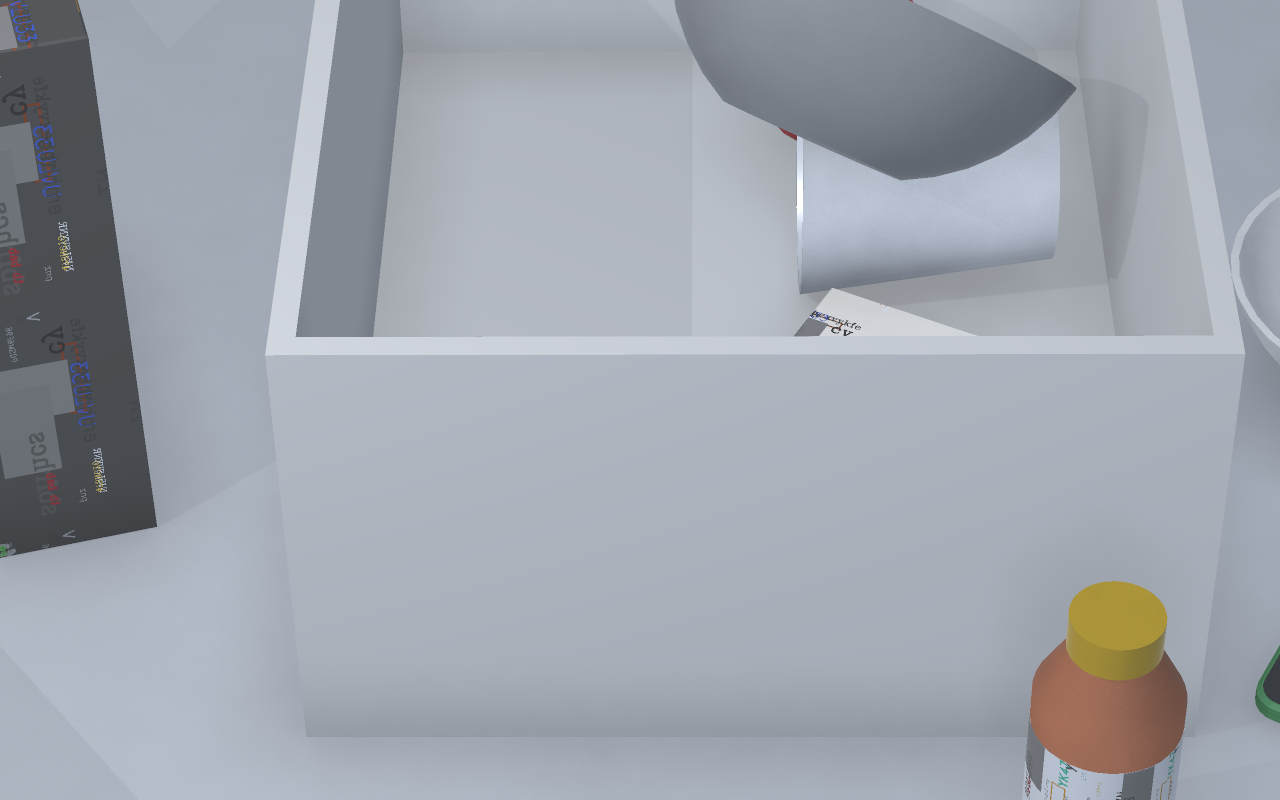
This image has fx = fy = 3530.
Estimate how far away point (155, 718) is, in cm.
120.4
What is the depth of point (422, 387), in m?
1.093
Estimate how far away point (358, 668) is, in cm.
117.5
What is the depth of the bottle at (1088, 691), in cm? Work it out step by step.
True size ≈ 4.7 cm
Edges: (1032, 687), (1186, 700)
Size in the image = sqrt((1186 - 1032)^2 + (700 - 687)^2) = 155 px
Depth = focal length * true size / size in the image = 3530 * 4.7 / 155 = 107.0 cm
